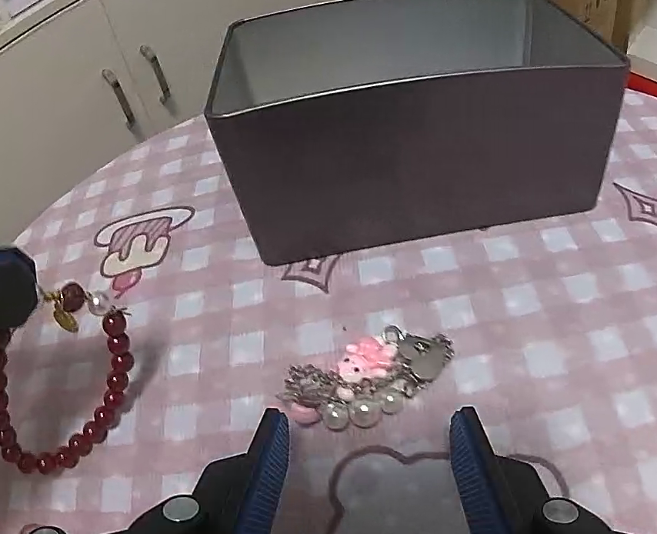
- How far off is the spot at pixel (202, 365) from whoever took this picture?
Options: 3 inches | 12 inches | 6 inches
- 6 inches
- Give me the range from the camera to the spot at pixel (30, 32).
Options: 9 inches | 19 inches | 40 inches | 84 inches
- 19 inches
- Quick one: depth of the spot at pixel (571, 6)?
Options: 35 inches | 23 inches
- 23 inches
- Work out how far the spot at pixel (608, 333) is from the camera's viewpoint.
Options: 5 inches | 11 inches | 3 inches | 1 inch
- 5 inches
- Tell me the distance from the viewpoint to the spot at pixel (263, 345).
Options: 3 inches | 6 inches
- 6 inches
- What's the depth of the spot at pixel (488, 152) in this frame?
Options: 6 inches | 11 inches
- 6 inches
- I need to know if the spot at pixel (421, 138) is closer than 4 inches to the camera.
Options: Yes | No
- No
